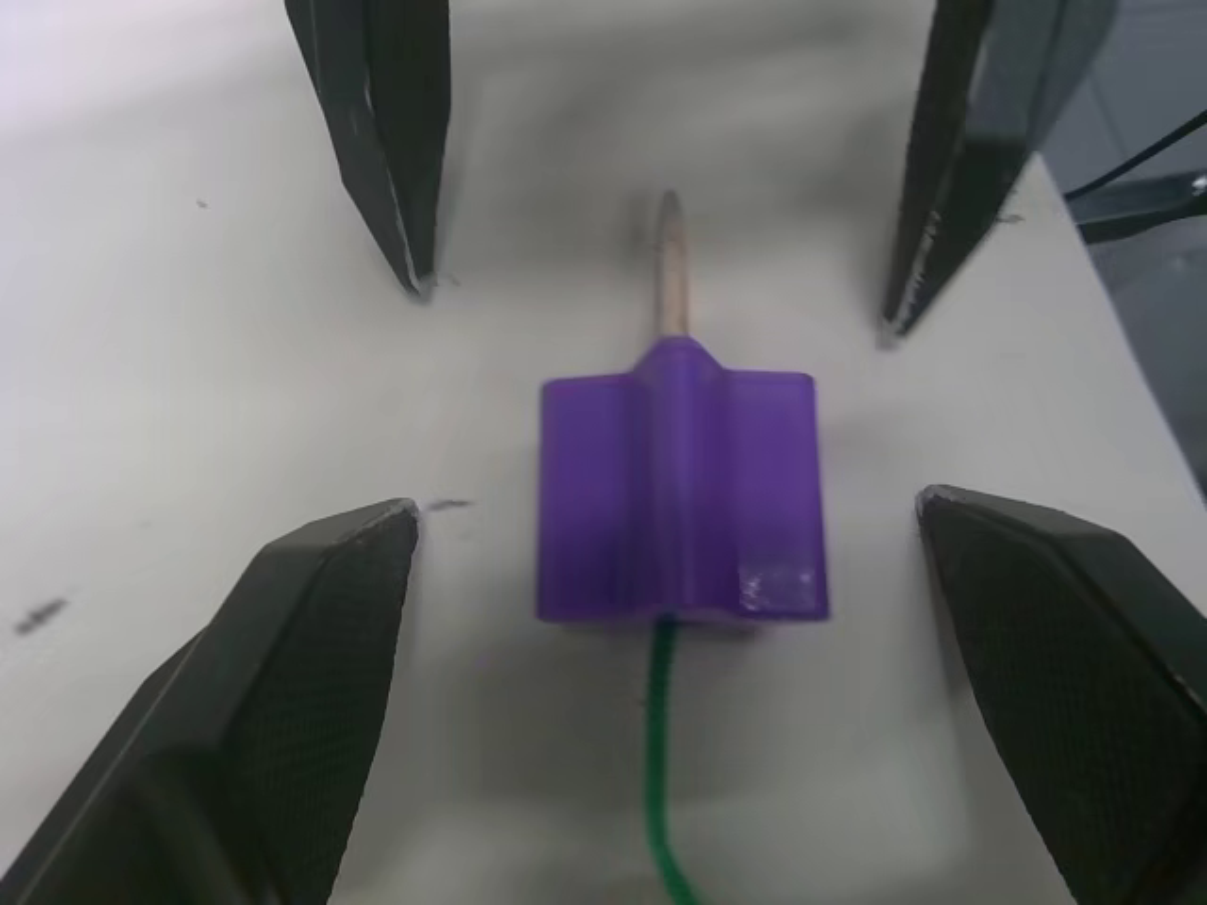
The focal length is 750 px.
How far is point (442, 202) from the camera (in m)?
0.123
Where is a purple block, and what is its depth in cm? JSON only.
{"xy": [681, 476], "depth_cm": 7.8}
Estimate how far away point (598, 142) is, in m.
0.124
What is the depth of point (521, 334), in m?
0.113
